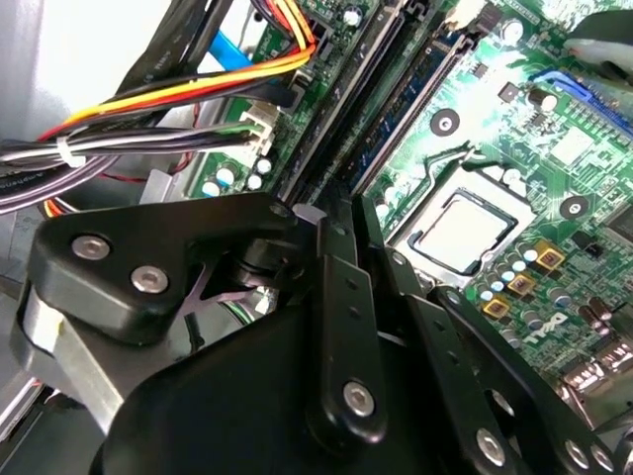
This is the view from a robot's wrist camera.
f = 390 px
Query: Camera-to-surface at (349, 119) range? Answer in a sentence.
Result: The depth of the surface at (349, 119) is 158 millimetres.
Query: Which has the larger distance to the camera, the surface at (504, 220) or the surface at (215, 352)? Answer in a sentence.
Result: Between the surface at (215, 352) and the surface at (504, 220), the one that lies farther from the camera is the surface at (504, 220).
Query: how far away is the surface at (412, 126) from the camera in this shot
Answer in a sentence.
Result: The surface at (412, 126) sits 159 millimetres from the camera.
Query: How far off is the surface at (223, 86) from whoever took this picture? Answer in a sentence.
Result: The surface at (223, 86) lies at roughly 113 millimetres from the camera.
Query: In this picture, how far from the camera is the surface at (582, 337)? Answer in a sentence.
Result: From the lens, the surface at (582, 337) is about 220 millimetres away.
